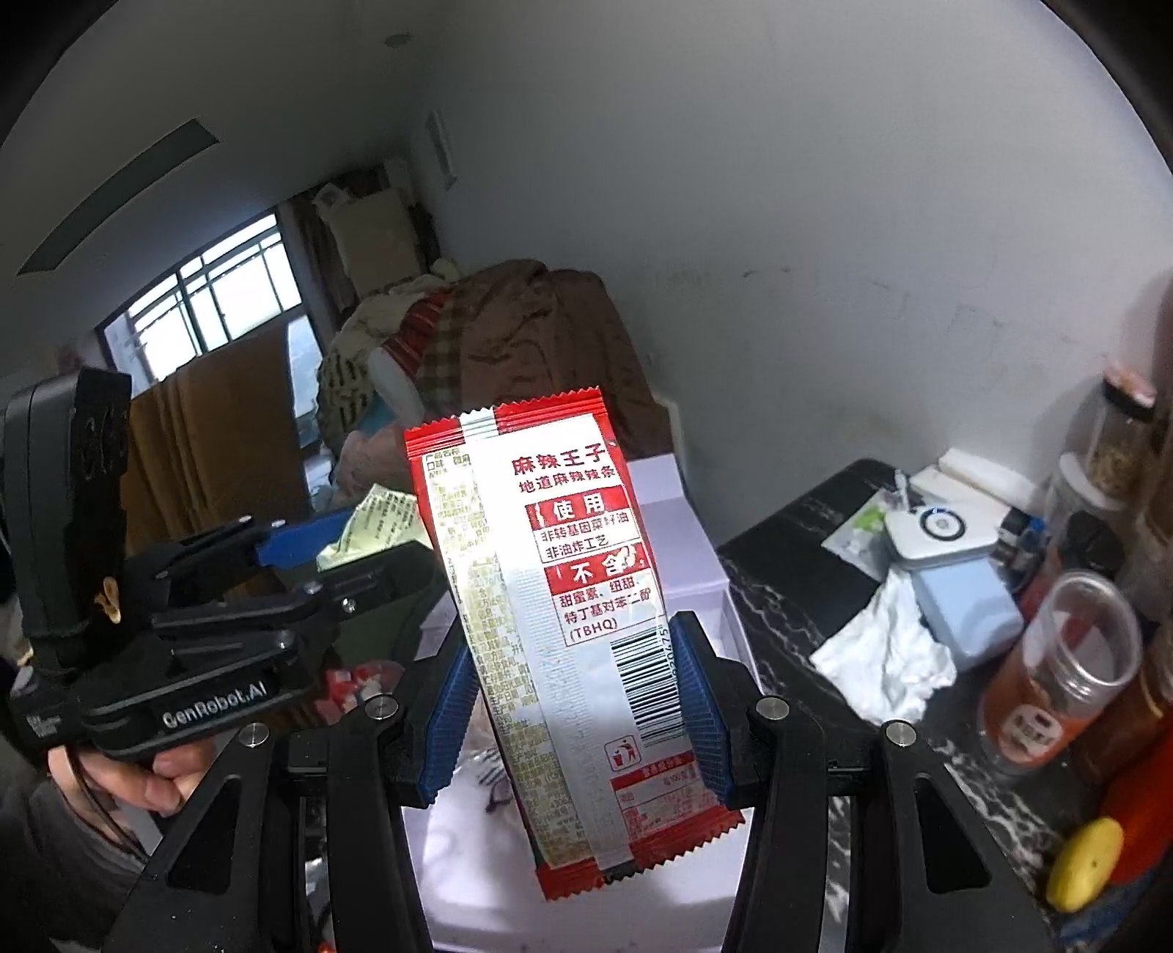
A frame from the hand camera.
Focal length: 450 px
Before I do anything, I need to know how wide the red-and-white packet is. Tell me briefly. The red-and-white packet is approximately 4.9cm in width.
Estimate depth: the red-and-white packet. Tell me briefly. Measured from the camera, the red-and-white packet is 11.6cm away.
